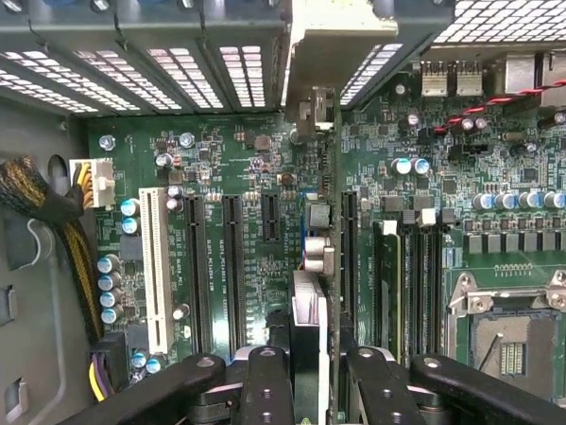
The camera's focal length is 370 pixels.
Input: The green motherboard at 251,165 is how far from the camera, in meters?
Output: The green motherboard at 251,165 sits about 0.199 m away.
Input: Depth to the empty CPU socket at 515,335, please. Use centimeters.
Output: Looks like 20.8 cm.
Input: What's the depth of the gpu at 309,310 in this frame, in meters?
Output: I'd estimate 0.127 m.
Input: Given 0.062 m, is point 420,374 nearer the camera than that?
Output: No.
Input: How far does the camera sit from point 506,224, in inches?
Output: Depth: 8.0 in.
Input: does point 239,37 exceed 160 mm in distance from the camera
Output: No.
